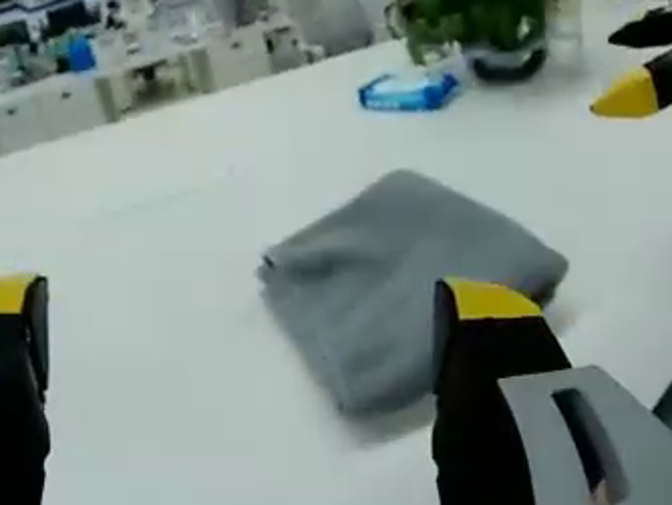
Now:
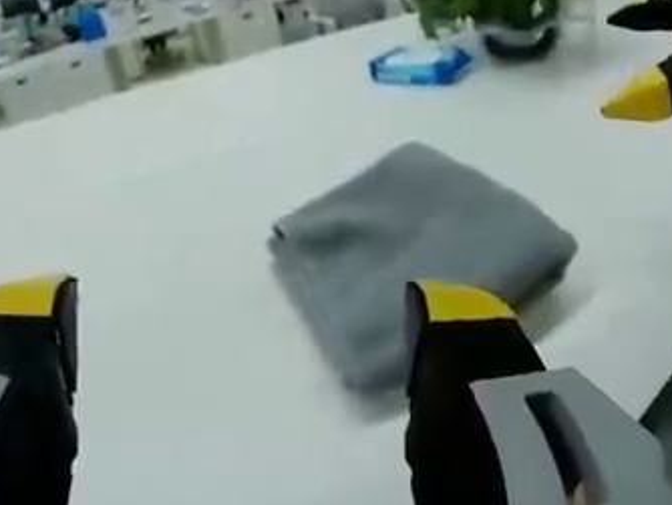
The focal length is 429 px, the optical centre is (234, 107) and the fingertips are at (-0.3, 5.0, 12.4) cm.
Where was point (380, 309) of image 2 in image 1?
[373, 333]
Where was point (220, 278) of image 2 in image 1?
[209, 307]
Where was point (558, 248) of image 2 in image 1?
[548, 268]
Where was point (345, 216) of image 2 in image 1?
[335, 243]
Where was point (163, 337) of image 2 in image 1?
[152, 363]
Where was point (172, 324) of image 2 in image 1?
[161, 351]
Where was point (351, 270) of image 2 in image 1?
[342, 296]
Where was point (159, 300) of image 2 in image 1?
[148, 327]
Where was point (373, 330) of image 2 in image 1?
[367, 354]
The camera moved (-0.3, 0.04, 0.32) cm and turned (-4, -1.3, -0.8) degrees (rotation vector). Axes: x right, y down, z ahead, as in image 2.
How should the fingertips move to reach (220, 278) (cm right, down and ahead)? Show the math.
Match in image 1: (209, 307)
Lens distortion: too large to triangulate
Depth by eye ≈ 34.7 cm
Right of the camera ≈ -1.2 cm
Down from the camera ≈ 14.7 cm
Offset = (right, down, depth) - fingertips = (-1.2, 14.7, 34.7) - (-0.3, 5.0, 12.4) = (-0.9, 9.7, 22.3) cm
Would the fingertips close on that exact spot? no
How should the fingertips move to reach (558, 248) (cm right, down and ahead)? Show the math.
Match in image 1: (548, 268)
Lens distortion: too large to triangulate
Depth by eye ≈ 21.9 cm
Right of the camera ≈ 22.2 cm
Down from the camera ≈ 9.7 cm
Offset = (right, down, depth) - fingertips = (22.2, 9.7, 21.9) - (-0.3, 5.0, 12.4) = (22.5, 4.7, 9.5) cm
Would the fingertips close on that exact spot? no
